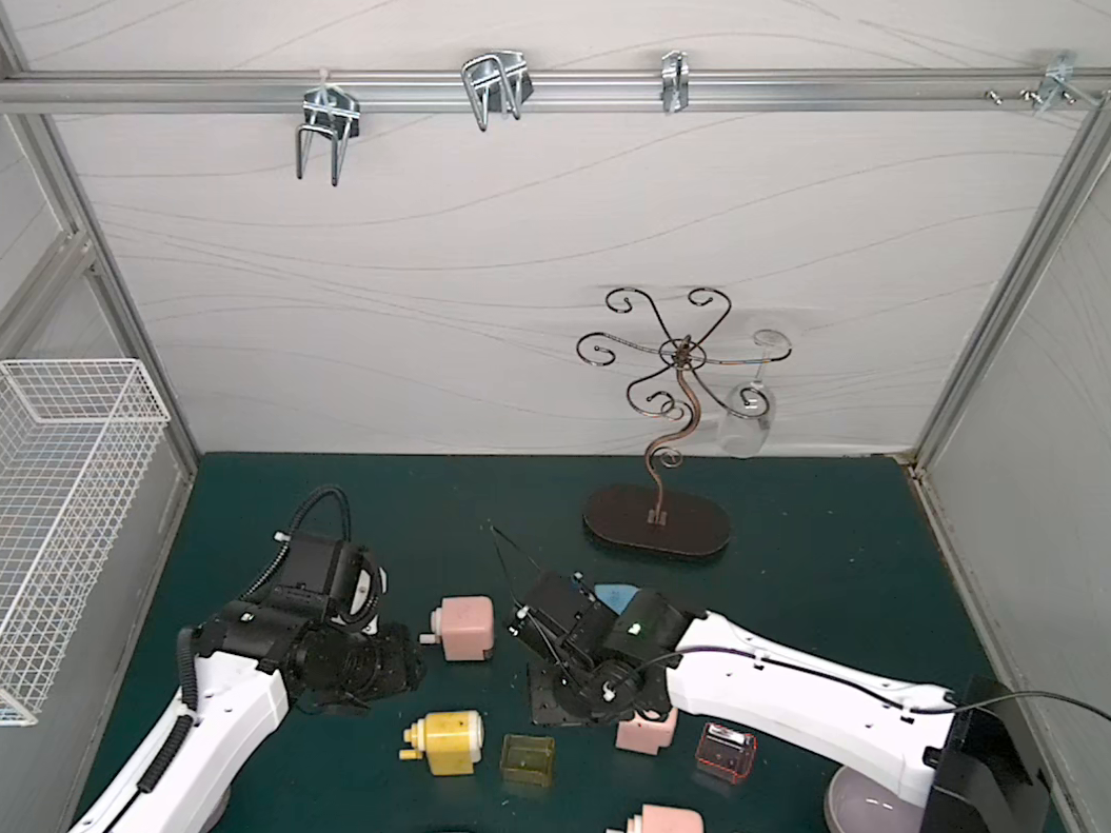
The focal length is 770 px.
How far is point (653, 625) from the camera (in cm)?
57.6
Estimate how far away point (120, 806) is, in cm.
44.8
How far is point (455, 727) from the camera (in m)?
0.856
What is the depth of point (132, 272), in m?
1.008
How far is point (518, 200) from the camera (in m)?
0.941
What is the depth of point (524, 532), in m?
1.149
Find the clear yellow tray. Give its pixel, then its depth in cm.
(529, 761), 91.6 cm
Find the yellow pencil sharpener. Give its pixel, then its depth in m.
(451, 742), 0.856 m
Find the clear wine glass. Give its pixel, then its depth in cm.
(741, 431), 102.8 cm
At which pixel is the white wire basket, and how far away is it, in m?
(36, 476), 0.779 m
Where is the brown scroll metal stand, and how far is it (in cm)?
(654, 518), 113.6 cm
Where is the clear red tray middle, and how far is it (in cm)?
(722, 753), 91.6 cm
